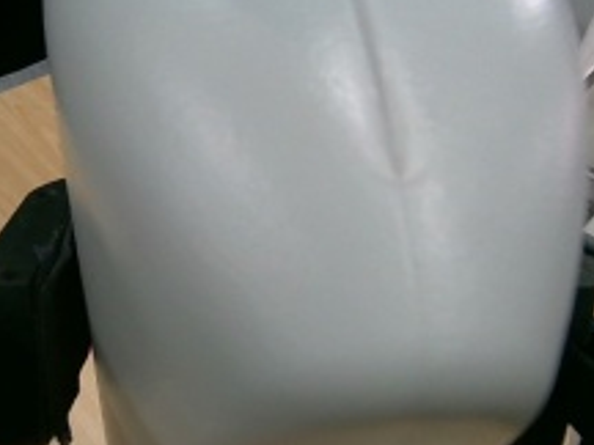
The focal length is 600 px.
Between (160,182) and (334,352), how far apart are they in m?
0.022

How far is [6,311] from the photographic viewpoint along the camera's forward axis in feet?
0.219

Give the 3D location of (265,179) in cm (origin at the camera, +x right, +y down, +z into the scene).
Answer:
(-0.3, -0.4, 5.6)

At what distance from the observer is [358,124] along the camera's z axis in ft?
0.190

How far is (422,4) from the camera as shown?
0.206ft

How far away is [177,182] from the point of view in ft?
0.181

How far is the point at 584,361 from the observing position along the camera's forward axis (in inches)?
3.10

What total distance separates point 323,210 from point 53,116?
51.6 centimetres

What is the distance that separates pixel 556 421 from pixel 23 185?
44.3 centimetres

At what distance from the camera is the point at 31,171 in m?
0.457

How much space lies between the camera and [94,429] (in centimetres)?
32.3

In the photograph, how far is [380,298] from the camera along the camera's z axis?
0.186 ft

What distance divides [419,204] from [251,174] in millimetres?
16

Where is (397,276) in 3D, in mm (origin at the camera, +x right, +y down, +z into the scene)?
(9, 5, 57)

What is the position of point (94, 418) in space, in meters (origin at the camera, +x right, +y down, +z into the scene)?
(-0.113, 0.110, 0.328)

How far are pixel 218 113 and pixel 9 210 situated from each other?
1.392 feet

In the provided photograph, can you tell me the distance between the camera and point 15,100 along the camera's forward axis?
0.521m
